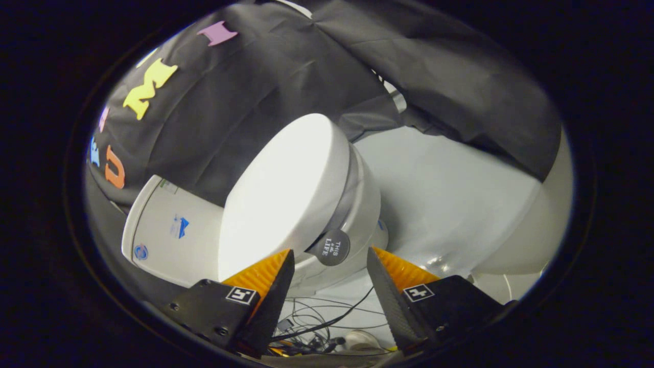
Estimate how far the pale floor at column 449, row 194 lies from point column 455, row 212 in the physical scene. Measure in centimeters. About 7.3 cm
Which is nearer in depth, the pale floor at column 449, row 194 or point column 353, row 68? The pale floor at column 449, row 194
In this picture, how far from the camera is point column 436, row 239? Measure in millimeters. About 365 mm
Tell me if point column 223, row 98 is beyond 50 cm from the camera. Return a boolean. True
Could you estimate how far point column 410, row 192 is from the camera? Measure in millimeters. About 512 mm
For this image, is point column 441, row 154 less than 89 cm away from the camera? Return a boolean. True
